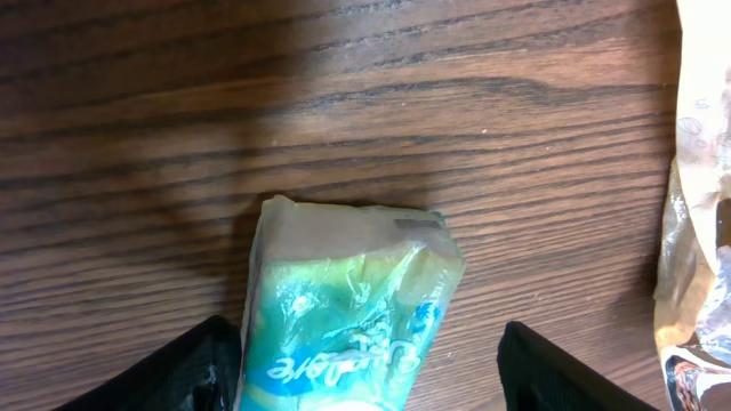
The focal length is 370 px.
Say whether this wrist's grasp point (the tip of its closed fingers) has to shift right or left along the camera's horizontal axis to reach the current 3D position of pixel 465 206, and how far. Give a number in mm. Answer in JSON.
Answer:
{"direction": "right", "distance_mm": 31}

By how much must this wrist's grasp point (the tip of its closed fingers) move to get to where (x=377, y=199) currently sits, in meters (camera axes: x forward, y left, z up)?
(0.010, -0.004, 0.036)

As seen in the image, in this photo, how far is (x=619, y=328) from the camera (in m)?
0.178

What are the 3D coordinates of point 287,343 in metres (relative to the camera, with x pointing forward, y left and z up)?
(0.086, 0.018, -0.032)

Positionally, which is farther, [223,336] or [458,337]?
[458,337]

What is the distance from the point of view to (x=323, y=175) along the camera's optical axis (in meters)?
0.097

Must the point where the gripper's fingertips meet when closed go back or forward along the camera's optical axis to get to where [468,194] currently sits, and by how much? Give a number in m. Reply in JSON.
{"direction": "forward", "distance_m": 0.017}

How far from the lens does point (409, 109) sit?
0.093 meters

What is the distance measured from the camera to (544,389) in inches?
2.98

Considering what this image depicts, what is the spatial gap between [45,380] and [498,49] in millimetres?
159

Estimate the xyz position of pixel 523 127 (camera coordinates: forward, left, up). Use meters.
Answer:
(0.105, -0.044, 0.022)

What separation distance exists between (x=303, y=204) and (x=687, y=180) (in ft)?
0.408

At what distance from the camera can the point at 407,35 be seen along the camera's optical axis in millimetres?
84

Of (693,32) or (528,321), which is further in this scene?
(528,321)

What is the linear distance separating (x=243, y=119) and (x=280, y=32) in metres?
0.021

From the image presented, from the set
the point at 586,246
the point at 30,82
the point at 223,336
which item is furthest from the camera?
the point at 586,246

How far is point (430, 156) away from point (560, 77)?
0.133 ft

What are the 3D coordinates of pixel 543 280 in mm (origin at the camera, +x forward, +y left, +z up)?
(144, -69, -29)

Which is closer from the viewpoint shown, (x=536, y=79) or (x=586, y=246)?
(x=536, y=79)

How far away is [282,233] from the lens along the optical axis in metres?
0.085

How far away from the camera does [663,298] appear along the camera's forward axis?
0.502 ft

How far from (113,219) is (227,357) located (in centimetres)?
4.4

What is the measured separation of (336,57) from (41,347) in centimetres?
11.4

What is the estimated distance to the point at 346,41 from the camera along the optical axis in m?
0.081

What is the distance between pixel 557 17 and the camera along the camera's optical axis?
0.090 m

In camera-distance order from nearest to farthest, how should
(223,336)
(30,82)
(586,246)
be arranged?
1. (30,82)
2. (223,336)
3. (586,246)

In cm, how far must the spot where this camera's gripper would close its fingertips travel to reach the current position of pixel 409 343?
1.2
